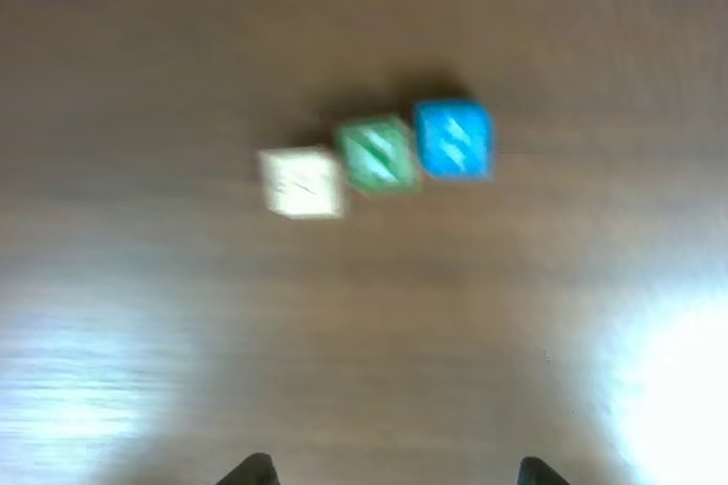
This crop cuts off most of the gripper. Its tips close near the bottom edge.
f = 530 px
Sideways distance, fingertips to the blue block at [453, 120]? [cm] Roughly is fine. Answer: right 3
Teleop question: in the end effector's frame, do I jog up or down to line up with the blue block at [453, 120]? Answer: up
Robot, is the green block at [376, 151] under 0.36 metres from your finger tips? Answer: yes
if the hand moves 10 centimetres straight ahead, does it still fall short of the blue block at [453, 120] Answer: yes
